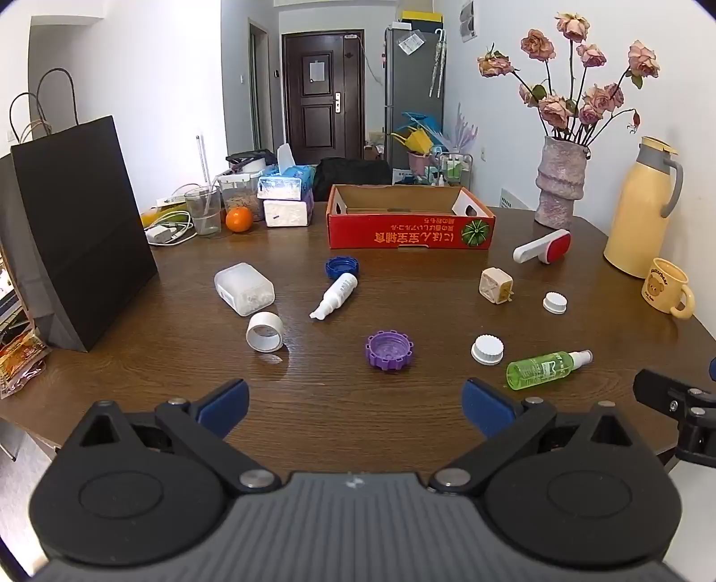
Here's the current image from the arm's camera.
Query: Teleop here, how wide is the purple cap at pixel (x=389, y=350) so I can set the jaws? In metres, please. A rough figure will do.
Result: About 0.05 m
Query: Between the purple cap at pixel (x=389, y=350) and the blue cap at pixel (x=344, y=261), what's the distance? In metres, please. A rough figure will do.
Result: About 0.22 m
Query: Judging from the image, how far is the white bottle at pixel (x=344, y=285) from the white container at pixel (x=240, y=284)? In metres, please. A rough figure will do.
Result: About 0.15 m
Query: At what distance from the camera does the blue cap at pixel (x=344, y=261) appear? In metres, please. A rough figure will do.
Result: About 0.57 m
